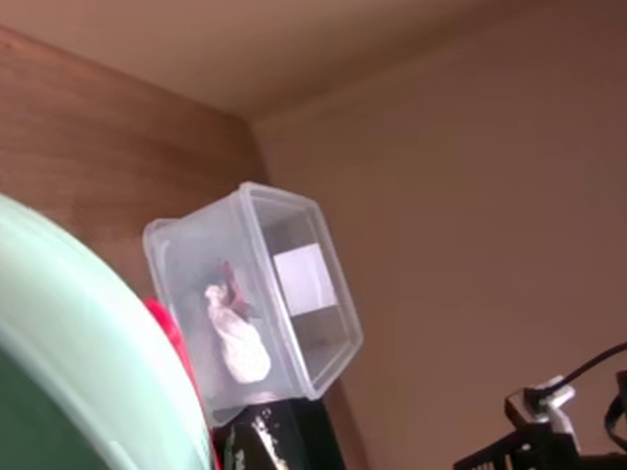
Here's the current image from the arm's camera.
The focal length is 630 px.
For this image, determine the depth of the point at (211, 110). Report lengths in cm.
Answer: roughly 85.7 centimeters
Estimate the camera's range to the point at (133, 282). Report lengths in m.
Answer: roughly 0.480 meters
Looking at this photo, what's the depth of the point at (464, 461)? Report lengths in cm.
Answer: roughly 56.6 centimeters
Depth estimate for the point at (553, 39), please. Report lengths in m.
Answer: roughly 0.948 meters
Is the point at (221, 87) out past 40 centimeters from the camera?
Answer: yes
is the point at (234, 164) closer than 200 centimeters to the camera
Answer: yes
